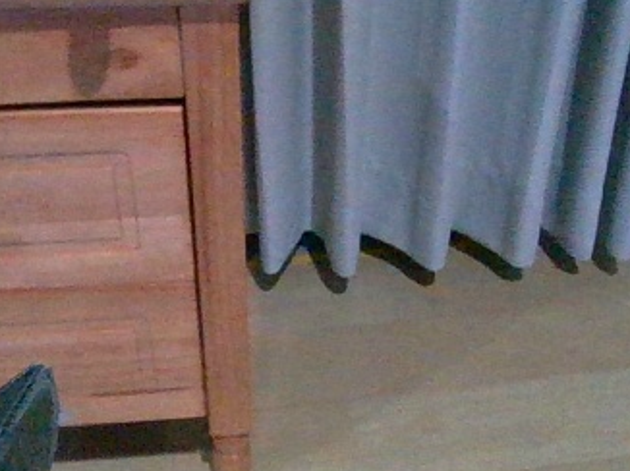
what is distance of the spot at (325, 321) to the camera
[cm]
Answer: 101.2
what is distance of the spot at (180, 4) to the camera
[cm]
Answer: 47.2
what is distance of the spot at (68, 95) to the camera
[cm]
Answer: 50.3
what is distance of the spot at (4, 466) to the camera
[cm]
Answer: 8.5
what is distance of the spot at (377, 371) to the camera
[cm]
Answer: 93.7
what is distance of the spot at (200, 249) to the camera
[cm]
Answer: 57.0
